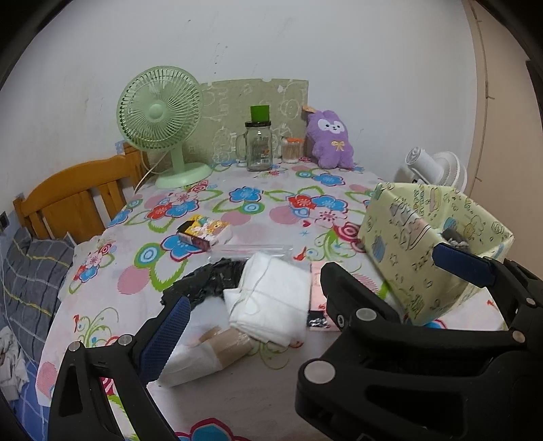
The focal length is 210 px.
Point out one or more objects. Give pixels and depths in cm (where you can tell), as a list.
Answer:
- beige-wrapped packet [217, 349]: 15.4 cm
- tissue pack [207, 232]: 28.5 cm
- green fan [163, 126]: 36.8 cm
- crumpled black bag [207, 282]: 19.7 cm
- wooden chair [75, 200]
- pale yellow cartoon-print box [424, 237]: 15.5 cm

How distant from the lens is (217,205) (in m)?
0.399

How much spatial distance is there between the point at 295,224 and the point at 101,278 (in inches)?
12.81

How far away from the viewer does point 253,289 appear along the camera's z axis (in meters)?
0.182

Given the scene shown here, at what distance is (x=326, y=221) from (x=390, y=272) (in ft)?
0.513

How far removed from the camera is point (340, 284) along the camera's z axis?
0.088 metres

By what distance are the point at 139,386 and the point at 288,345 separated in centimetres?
15.1

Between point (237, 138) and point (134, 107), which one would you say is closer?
point (134, 107)

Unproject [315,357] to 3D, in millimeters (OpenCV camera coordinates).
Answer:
(37, 108, 163)

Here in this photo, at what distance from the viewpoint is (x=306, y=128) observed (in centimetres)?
64.1

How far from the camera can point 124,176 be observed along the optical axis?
1.850 ft

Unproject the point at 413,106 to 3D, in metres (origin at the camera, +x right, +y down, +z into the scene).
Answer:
(0.598, -0.562, 0.613)

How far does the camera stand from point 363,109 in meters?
0.618

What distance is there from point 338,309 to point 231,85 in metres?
0.686

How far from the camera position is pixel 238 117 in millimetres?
585

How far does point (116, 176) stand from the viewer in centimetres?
55.6

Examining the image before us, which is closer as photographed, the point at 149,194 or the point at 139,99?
the point at 139,99

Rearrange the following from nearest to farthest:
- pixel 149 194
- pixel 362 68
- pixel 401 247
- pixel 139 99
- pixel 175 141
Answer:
pixel 401 247, pixel 139 99, pixel 175 141, pixel 149 194, pixel 362 68
